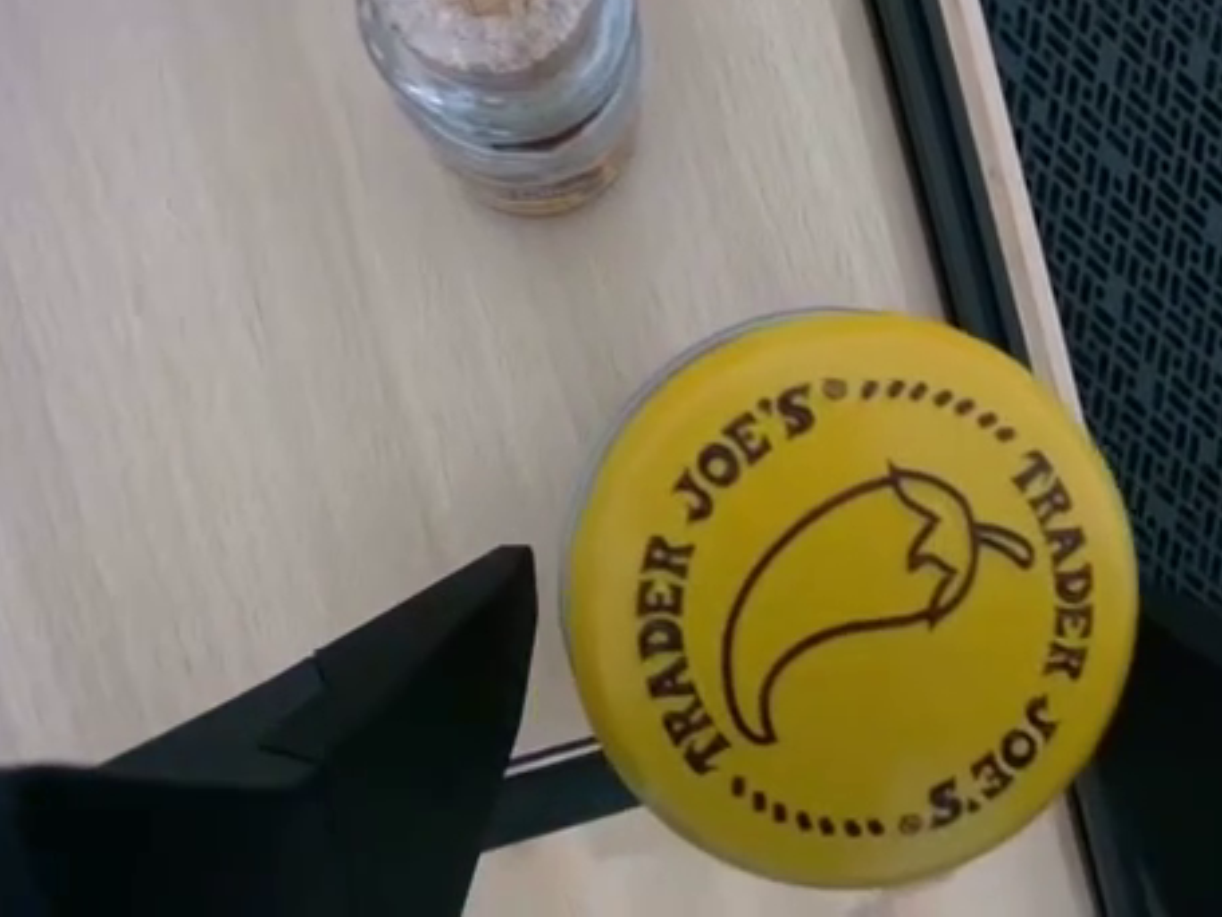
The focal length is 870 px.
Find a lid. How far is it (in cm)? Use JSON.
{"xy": [850, 609], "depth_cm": 6.9}
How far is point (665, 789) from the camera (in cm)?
7.0
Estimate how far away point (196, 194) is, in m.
0.167
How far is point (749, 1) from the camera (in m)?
0.175
